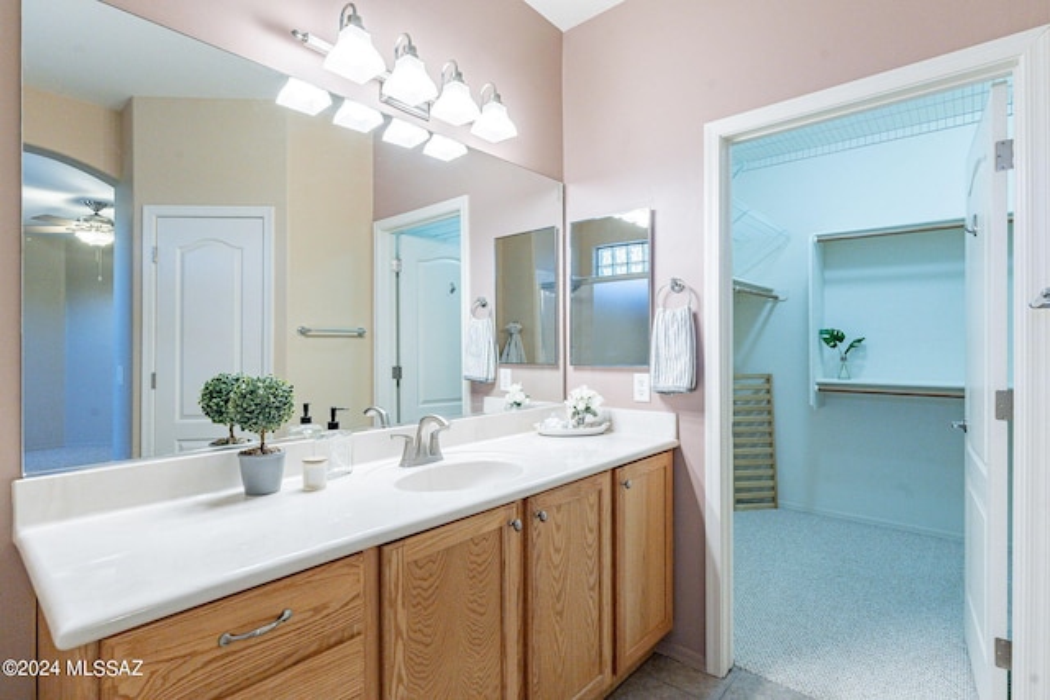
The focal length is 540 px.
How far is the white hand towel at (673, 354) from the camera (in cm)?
206.1
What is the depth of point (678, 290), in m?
2.10
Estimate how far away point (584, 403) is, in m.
2.22
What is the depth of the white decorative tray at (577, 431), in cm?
220.1
